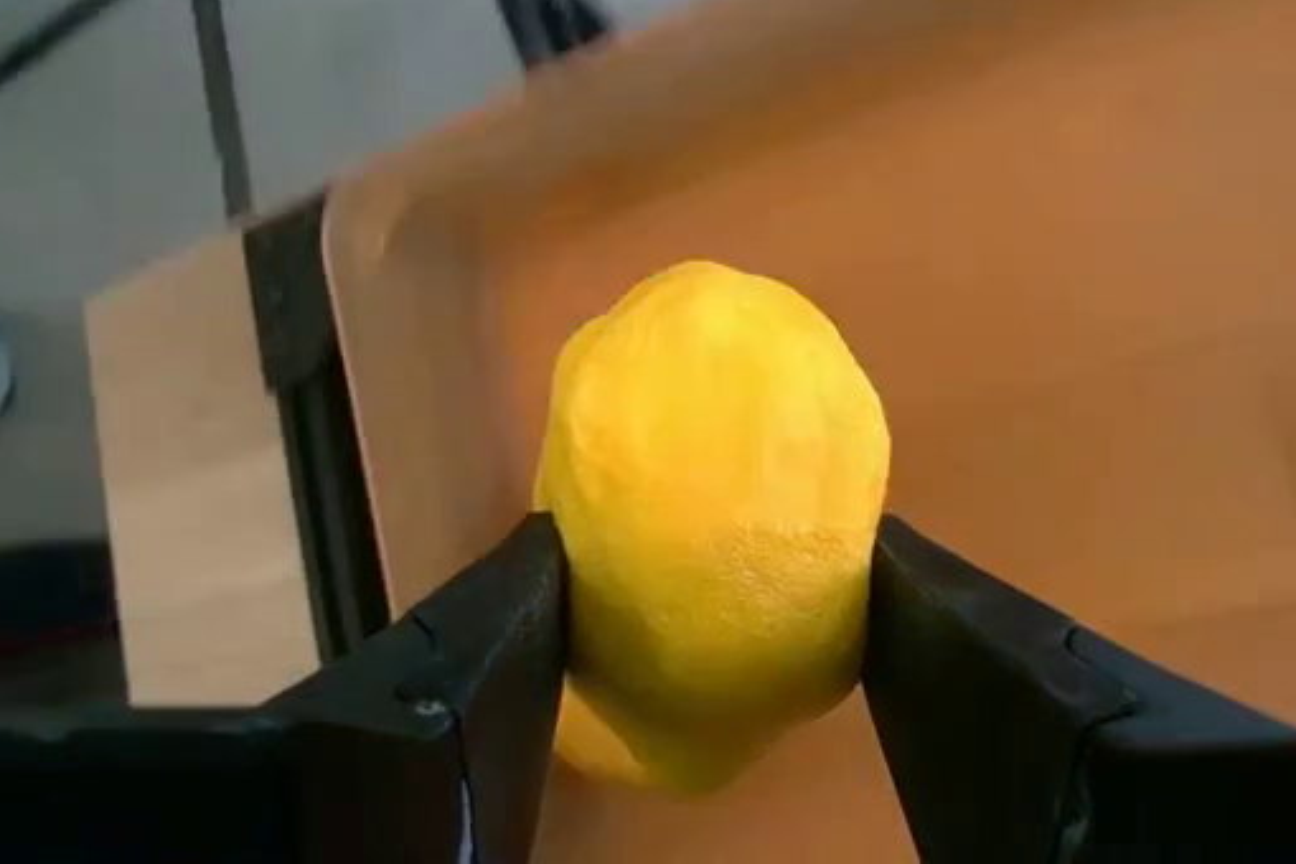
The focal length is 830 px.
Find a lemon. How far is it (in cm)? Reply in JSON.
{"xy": [712, 473], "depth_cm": 9.4}
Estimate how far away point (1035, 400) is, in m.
0.20
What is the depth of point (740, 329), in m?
0.10
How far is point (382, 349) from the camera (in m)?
0.22
